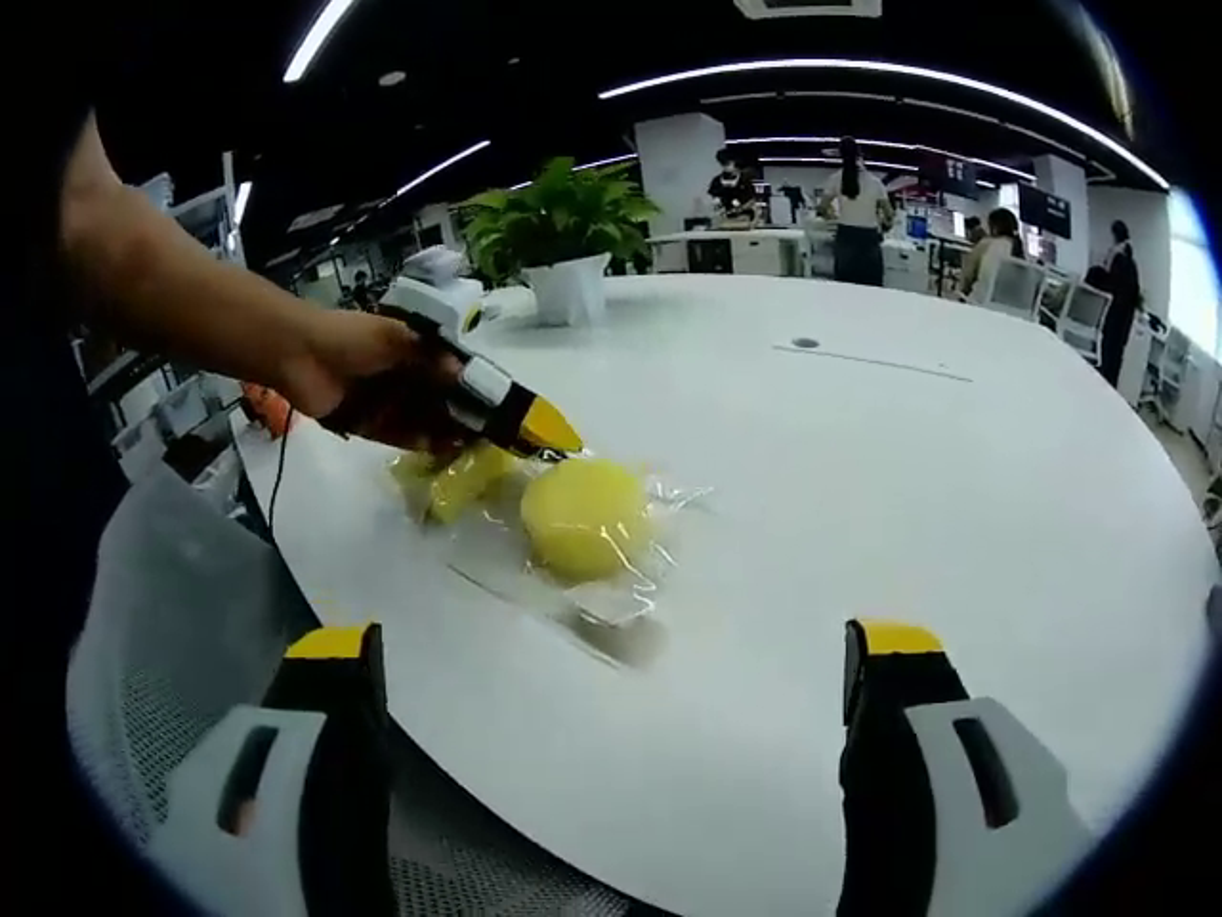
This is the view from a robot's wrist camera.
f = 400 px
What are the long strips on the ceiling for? Lighting the room
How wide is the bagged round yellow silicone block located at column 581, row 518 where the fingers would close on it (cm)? 7.8 cm
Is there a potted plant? Yes, there is a leafy green plant in a white pot.
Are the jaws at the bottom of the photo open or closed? The jaws are wide open.
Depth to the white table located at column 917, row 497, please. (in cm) 24.0 cm
